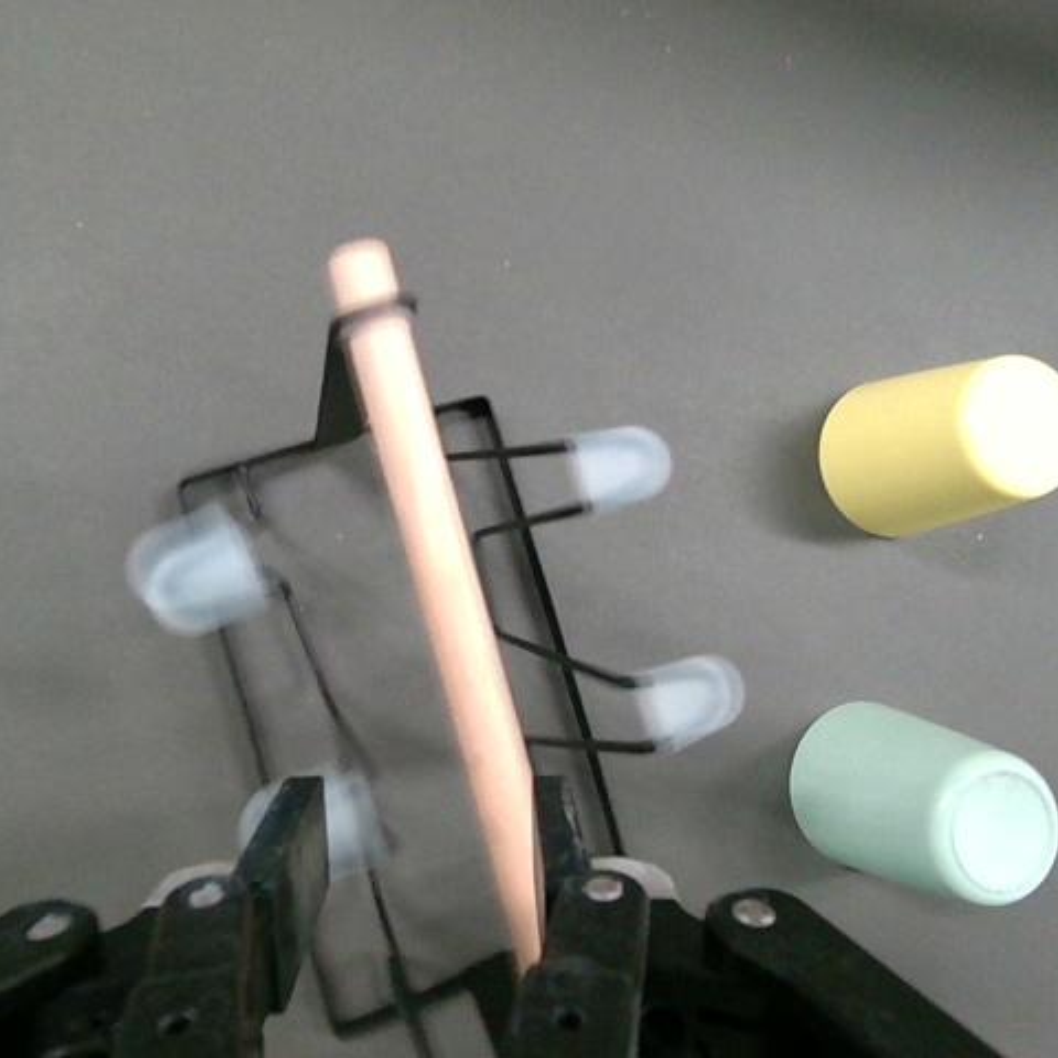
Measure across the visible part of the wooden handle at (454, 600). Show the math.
Actual span ≈ 1.4 cm
Endpoints: (420, 610), (481, 593)
Span in pixels = √((481 - 420)² + (610 - 593)²) = 63 px
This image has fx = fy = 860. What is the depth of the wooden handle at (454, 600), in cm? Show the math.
Distance = focal length · actual span / span in pixels = 860 · 1.4 / 63 = 19.1 cm
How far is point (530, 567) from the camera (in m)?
0.372
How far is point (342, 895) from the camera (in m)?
0.345
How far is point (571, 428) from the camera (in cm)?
38.2
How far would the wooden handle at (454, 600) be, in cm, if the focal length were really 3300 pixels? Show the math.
Distance = focal length · actual span / span in pixels = 3300 · 1.4 / 63 = 73.3 cm
